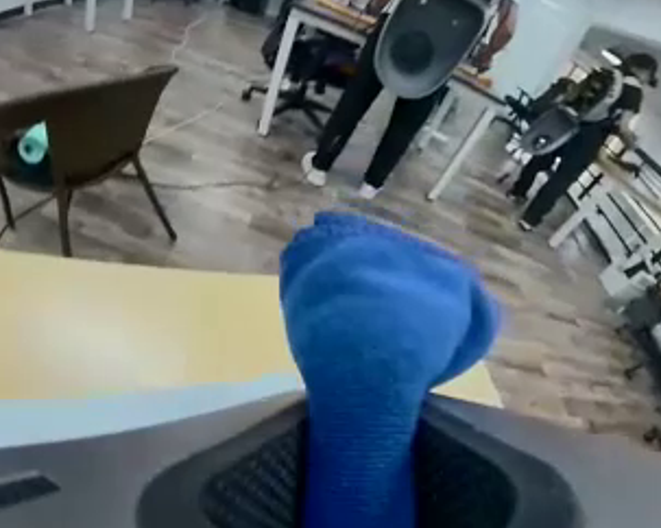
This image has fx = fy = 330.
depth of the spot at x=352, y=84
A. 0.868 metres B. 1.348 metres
B. 1.348 metres
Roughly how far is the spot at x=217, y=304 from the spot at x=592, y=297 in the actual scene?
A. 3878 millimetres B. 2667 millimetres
B. 2667 millimetres
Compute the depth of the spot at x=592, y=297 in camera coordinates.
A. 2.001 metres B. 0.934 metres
A. 2.001 metres
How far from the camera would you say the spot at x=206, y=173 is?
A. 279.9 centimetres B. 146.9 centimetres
B. 146.9 centimetres
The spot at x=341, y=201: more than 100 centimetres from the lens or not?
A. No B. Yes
B. Yes
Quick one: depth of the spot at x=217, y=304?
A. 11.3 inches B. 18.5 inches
A. 11.3 inches
